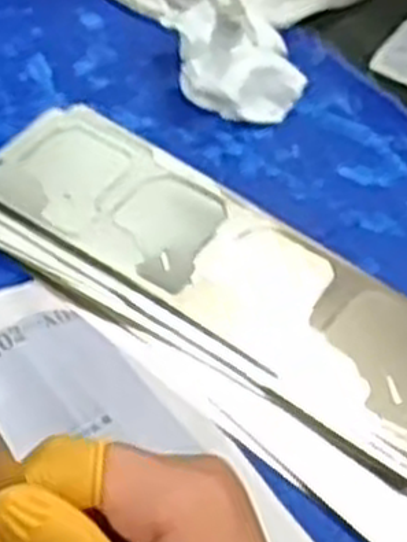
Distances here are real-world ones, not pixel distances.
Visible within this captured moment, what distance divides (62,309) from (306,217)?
0.142 meters

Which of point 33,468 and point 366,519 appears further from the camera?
point 366,519

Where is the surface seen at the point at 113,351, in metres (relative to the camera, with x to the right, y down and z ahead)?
(-0.044, 0.039, 0.497)

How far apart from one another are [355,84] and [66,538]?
41.7 centimetres

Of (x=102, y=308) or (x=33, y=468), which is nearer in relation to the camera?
(x=33, y=468)

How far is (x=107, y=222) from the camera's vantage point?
0.534 meters

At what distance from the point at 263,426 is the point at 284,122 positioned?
206mm

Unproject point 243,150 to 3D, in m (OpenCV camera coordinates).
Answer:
(0.022, -0.068, 0.592)

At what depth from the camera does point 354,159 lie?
0.591 meters

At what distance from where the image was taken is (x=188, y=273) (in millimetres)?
513

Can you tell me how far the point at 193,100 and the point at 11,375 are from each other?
0.214 m

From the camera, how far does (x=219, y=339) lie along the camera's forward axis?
1.618ft

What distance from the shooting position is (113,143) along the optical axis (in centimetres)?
56.7

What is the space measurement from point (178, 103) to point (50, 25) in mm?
108

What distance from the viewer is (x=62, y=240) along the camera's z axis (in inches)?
20.80

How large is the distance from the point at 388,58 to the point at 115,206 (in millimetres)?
208

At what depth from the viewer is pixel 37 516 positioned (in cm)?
27.6

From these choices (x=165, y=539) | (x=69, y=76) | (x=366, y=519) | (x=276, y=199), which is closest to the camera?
(x=165, y=539)

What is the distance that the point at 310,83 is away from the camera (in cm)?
62.4

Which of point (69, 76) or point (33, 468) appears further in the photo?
point (69, 76)

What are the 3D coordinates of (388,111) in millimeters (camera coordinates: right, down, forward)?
(106, -91, 616)

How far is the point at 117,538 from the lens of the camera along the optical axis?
0.951 ft

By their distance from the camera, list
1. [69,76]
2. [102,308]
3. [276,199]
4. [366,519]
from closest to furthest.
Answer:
[366,519] < [102,308] < [276,199] < [69,76]
